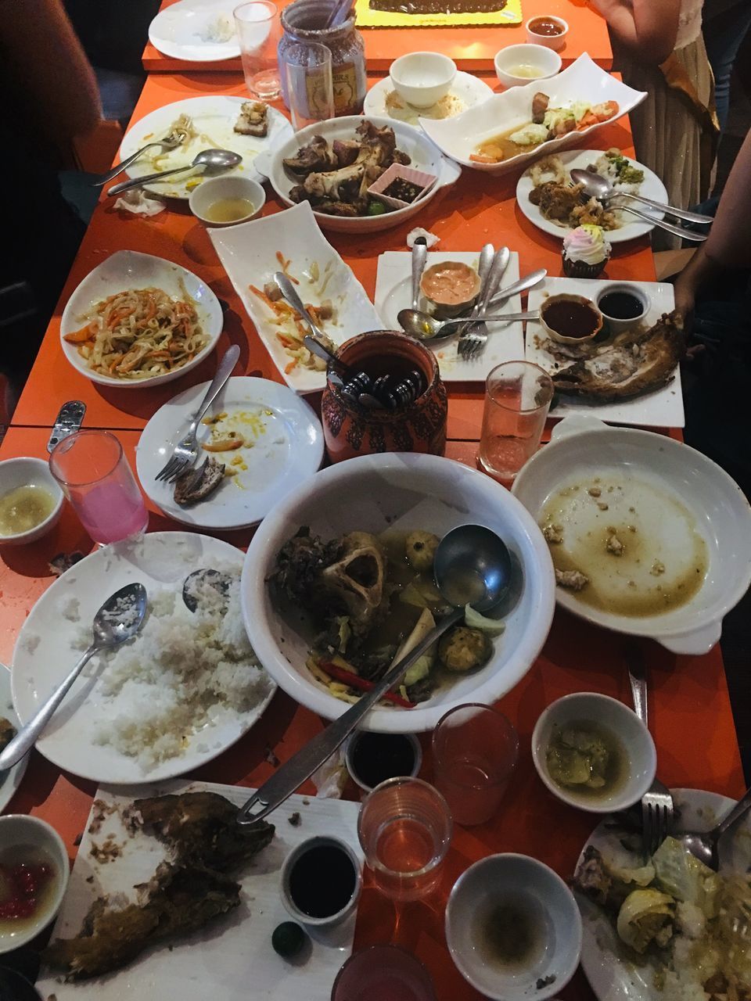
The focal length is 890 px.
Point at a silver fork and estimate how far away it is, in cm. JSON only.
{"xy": [658, 791], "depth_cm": 68.4}
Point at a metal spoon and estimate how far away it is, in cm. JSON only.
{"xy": [460, 586], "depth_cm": 74.1}
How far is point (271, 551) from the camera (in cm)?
72.1
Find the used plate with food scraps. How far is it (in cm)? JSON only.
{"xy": [313, 286], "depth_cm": 108.1}
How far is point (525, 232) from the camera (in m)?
1.176
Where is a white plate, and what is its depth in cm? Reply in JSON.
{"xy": [85, 694], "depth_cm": 76.1}
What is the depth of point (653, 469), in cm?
87.5
